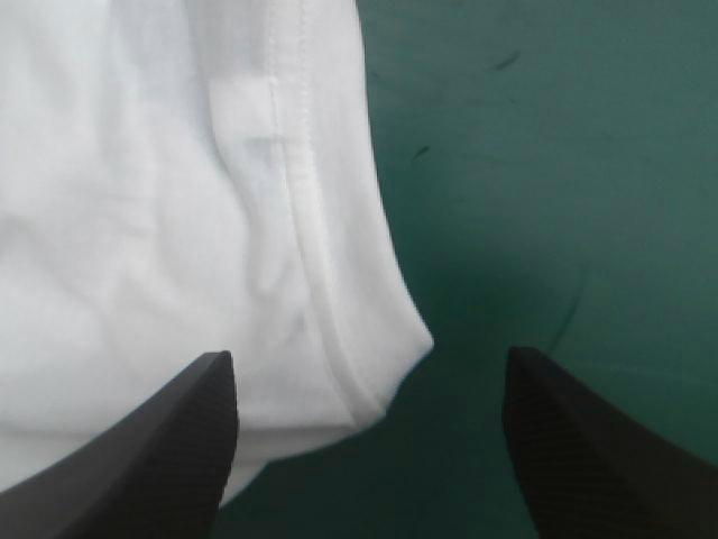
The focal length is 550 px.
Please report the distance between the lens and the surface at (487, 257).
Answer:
15.5 cm
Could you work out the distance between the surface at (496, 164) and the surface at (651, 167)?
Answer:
4.1 cm
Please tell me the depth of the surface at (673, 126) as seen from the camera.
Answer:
14.8 cm
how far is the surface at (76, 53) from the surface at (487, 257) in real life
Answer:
11.9 cm
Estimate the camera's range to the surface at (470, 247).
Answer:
15.5 cm
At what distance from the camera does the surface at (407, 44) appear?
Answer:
14.9 cm
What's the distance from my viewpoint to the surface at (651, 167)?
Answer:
15.0 cm
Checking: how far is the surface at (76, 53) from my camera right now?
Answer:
14.0 cm
